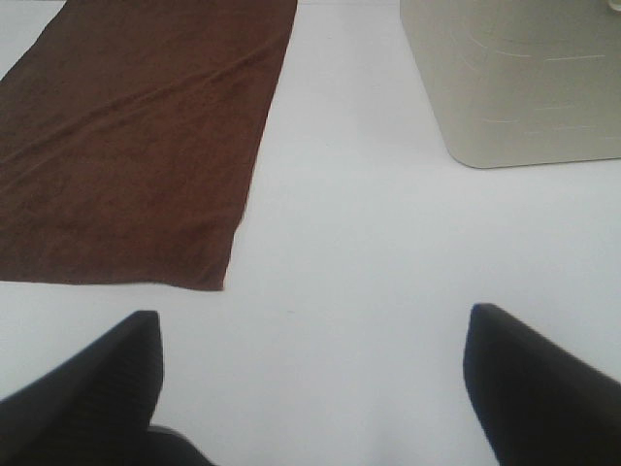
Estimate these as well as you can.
left or right for the beige bin at (514, 78)
Answer in a sentence.
Relative to the end effector, the beige bin at (514, 78) falls on the right.
Where along the depth axis is the beige bin at (514, 78), counting from the camera, in centimeters? No need to be exact. Answer in a sentence.
The distance from the camera to the beige bin at (514, 78) is 37 cm.
